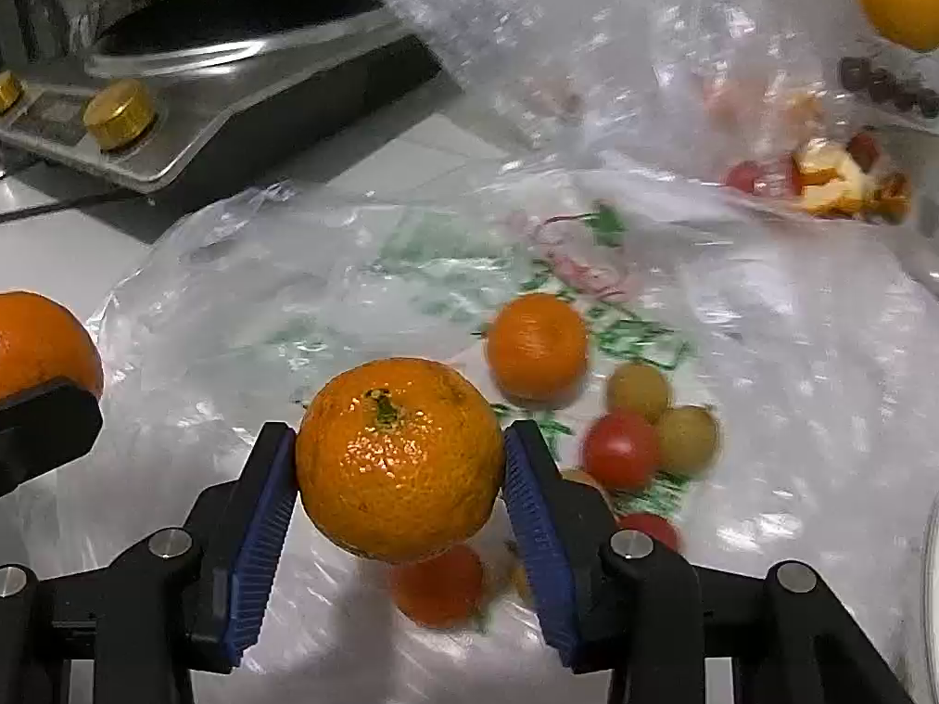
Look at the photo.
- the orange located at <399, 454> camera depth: 3.9 inches
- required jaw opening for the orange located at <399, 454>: 1.6 inches
